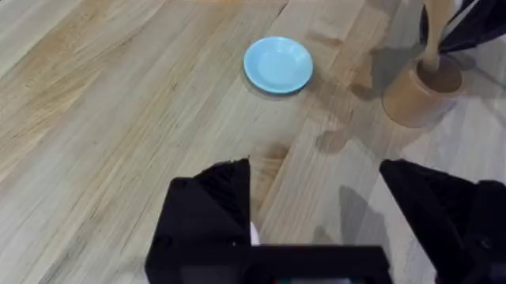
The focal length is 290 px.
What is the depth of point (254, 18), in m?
0.370
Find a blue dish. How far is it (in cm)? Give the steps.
Pixel: (278, 60)
Opposite edges: (243, 65), (312, 65)
Size in pixels = 312 − 243 = 69 px
Physical size ≈ 7.9 cm
Distance = focal length × physical size ÷ size in pixels = 290 × 7.9 ÷ 69 = 33.2 cm
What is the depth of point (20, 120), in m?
0.300
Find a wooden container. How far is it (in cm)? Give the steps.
Pixel: (422, 93)
Opposite edges: (403, 70), (445, 112)
Size in pixels = √((445 − 403)² + (112 − 70)²) = 59 px
Physical size ≈ 5.8 cm
Distance = focal length × physical size ÷ size in pixels = 290 × 5.8 ÷ 59 = 28.5 cm
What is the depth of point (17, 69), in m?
0.324
